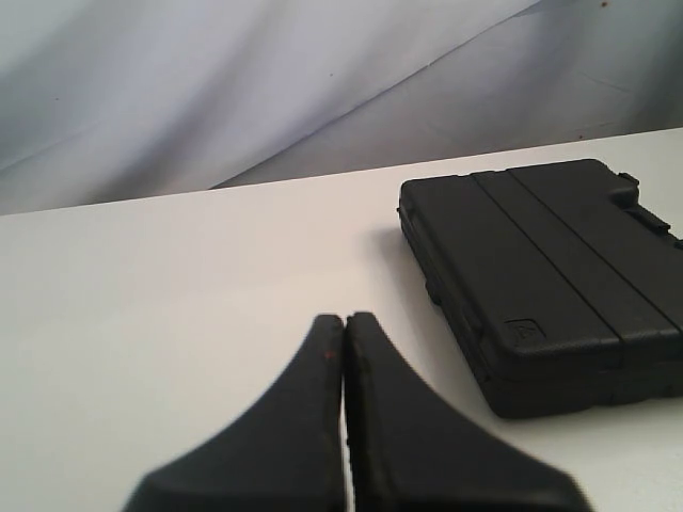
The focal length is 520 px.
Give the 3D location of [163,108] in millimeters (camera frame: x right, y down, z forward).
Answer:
(-297, -210, 893)

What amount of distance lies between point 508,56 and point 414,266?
2.121 feet

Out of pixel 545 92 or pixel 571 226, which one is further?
pixel 545 92

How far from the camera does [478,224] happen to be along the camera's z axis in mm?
455

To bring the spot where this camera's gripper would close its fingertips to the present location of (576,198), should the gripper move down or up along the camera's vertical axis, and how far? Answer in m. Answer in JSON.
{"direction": "up", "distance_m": 0.062}

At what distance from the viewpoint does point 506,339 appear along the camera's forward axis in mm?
329

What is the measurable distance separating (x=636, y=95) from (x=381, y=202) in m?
0.730

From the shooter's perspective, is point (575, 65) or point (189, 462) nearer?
point (189, 462)

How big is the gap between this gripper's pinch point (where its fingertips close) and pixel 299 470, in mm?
62

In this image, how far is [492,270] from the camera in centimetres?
39.5

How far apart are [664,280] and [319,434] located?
0.377 meters

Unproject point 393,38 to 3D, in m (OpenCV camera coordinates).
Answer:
(0.093, -0.337, 0.919)

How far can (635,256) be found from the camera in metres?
0.397

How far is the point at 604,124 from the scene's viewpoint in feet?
3.520

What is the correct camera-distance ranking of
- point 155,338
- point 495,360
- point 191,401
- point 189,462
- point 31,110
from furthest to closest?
point 31,110 > point 155,338 > point 191,401 > point 495,360 > point 189,462

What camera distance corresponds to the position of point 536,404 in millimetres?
336

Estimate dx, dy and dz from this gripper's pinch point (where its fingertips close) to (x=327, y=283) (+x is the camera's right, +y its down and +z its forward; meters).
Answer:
(-0.013, 0.015, 0.365)

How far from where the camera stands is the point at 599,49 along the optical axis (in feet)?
3.287

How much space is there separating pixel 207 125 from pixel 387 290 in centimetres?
58.2

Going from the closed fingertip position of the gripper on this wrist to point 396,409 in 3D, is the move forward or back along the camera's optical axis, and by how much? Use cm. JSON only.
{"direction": "back", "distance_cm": 4.3}

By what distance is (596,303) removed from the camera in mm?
353

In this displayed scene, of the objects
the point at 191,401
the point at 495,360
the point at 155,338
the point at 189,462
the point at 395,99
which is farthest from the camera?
the point at 395,99

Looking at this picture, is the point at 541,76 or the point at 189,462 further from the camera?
the point at 541,76

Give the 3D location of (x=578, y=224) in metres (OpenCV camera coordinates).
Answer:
(0.200, -0.006, 0.443)

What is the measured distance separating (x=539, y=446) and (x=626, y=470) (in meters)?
0.047

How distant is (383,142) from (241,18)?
0.336m

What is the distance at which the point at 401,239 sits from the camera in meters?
0.542
